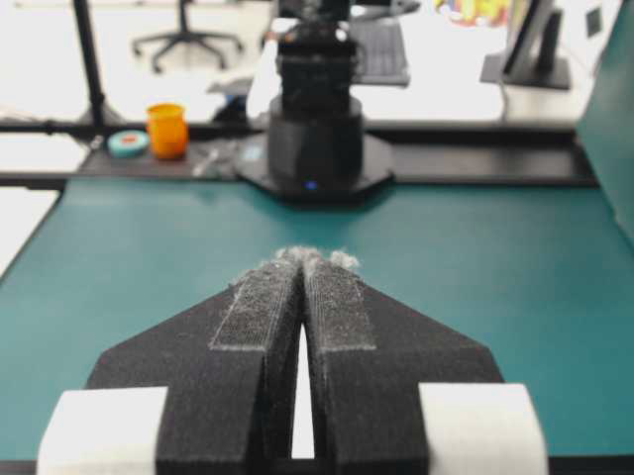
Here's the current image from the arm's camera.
real distance the teal tape roll near column 128, row 144 to the orange cup near column 167, row 130 (inches) = 3
real distance the spot at column 50, row 308 to the spot at column 370, row 172 (inches) = 16
real distance the spot at column 573, row 247 to the spot at column 103, row 22 (inches) = 96
real distance the spot at column 457, row 108 to the spot at column 554, row 377 (inches) = 26
viewer distance to the spot at column 50, row 308 (inches) = 24
